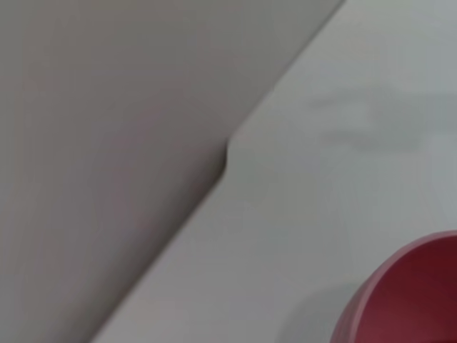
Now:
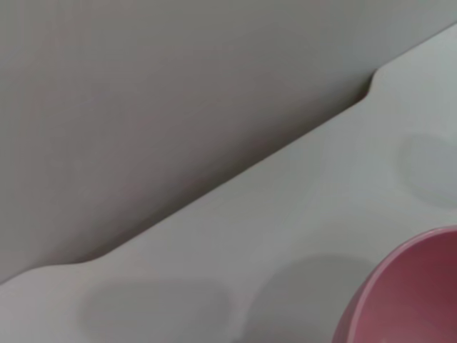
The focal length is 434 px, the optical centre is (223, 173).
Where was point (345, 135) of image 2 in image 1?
[211, 231]
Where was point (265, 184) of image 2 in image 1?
[136, 326]
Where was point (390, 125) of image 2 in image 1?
[253, 202]
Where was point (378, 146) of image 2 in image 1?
[245, 233]
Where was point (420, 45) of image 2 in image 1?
[267, 101]
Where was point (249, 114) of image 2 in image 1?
[92, 258]
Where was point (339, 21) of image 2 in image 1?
[147, 132]
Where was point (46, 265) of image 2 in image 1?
out of view
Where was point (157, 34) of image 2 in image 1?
out of view
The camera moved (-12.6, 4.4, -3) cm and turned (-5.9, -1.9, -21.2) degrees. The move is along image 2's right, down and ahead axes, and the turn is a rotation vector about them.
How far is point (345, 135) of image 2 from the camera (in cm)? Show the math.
Same point in image 1: (211, 231)
Lens distortion: small
Corrected for the turn = (211, 231) rotated by (5.9, 1.9, 21.2) degrees = (213, 181)
Parallax in x = 213 - 345 = -132 px
Pixels from centre = 213 - 223 = -10 px
Depth = (focal length × move right - pixels from centre × move ahead) / parallax = (434 × (-12.6) - (-10) × (-3)) / (-132) = (-5468.4 - 30) / (-132) = -5498.4 / (-132) = 41.7 cm
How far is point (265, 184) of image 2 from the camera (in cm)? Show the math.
Same point in image 1: (136, 326)
Lens distortion: small
Corrected for the turn = (136, 326) rotated by (5.9, 1.9, 21.2) degrees = (113, 240)
Parallax in x = 113 - 265 = -152 px
Pixels from centre = 113 - 223 = -110 px
Depth = (focal length × move right - pixels from centre × move ahead) / parallax = (434 × (-12.6) - (-110) × (-3)) / (-152) = (-5468.4 - 330) / (-152) = -5798.4 / (-152) = 38.1 cm
